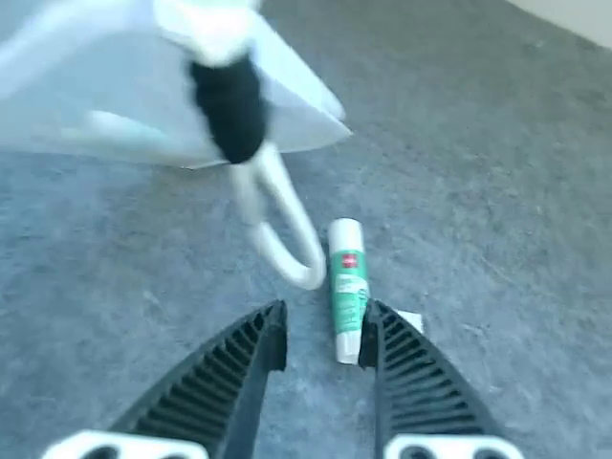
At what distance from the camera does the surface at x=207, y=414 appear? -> Approximately 8.3 centimeters.
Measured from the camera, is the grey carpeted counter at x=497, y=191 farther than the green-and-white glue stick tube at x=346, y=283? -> Yes.
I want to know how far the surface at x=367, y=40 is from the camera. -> Approximately 36.7 centimeters.
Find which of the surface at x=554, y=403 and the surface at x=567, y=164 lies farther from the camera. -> The surface at x=567, y=164.
